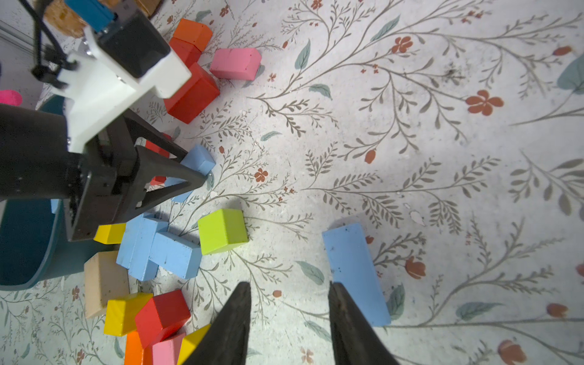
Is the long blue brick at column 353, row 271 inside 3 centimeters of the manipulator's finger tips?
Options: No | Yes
No
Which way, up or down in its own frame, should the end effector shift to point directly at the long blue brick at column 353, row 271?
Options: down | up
down
